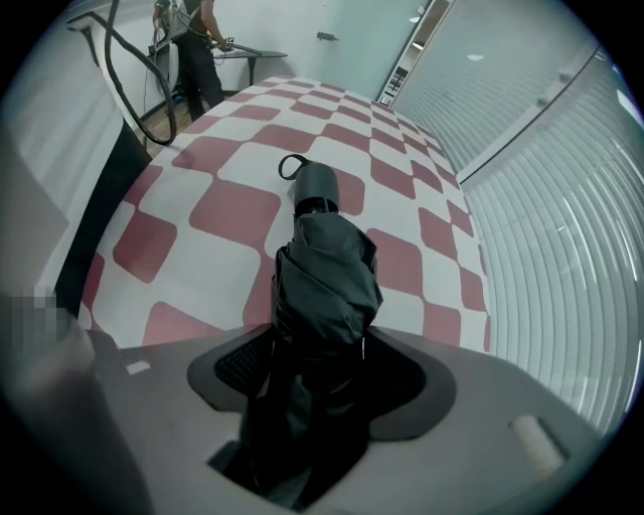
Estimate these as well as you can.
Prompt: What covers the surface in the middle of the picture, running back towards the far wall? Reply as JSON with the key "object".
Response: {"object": "checkered tablecloth"}

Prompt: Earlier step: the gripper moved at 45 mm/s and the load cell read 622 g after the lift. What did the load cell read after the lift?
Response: It read 622 g.

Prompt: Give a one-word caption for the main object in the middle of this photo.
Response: Umbrella

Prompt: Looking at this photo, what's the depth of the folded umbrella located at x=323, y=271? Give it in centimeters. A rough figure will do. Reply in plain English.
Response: The folded umbrella located at x=323, y=271 sits about 9 centimetres away.

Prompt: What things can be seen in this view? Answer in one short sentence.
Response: A folded black umbrella, a checkered cloth, a person in dark trousers, a black cable or hose, a small table and glass panels with blinds are in view.

